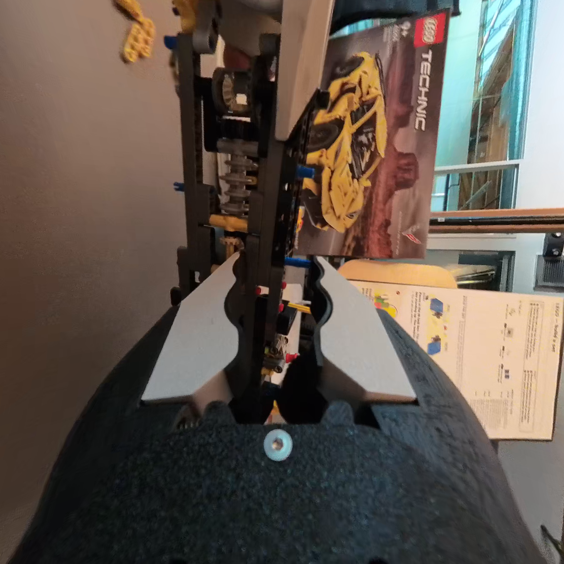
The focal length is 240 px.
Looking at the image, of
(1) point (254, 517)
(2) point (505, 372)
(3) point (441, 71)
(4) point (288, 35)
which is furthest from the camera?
(2) point (505, 372)

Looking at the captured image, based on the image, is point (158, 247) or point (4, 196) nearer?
point (4, 196)

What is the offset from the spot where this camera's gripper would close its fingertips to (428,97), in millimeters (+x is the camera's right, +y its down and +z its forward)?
(231, -274, 220)

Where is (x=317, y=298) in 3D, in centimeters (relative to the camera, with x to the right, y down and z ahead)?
(1.6, 0.7, 10.6)

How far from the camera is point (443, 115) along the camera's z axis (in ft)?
11.328

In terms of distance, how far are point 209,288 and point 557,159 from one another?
14.631ft

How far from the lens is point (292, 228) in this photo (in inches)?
5.65

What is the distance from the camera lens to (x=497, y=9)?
341.9 cm

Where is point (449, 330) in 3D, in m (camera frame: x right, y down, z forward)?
(0.316, 0.092, 0.446)

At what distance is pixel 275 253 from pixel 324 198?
0.343 metres

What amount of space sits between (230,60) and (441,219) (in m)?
1.543

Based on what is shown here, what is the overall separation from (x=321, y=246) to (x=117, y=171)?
33.1cm

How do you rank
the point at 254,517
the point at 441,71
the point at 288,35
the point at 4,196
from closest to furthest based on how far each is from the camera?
the point at 254,517 → the point at 288,35 → the point at 4,196 → the point at 441,71

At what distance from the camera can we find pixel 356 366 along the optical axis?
0.230 feet

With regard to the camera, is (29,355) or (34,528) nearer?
(34,528)

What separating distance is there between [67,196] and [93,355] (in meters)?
0.115

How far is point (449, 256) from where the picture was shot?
11.482ft

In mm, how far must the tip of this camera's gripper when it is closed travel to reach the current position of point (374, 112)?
398

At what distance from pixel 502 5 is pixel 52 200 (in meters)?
6.070

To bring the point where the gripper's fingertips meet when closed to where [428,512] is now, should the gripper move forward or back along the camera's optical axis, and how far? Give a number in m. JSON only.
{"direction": "back", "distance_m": 0.111}

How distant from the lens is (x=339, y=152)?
42.2 centimetres

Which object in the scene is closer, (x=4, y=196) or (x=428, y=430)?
(x=428, y=430)

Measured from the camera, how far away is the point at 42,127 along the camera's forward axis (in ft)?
0.473

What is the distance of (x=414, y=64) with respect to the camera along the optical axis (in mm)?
375

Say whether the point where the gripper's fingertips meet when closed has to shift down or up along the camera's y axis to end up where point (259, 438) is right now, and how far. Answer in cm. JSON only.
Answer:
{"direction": "down", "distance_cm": 4.9}

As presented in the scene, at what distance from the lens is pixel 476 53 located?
10.958 feet

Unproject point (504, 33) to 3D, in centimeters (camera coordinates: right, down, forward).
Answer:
(321.2, -359.3, 341.5)
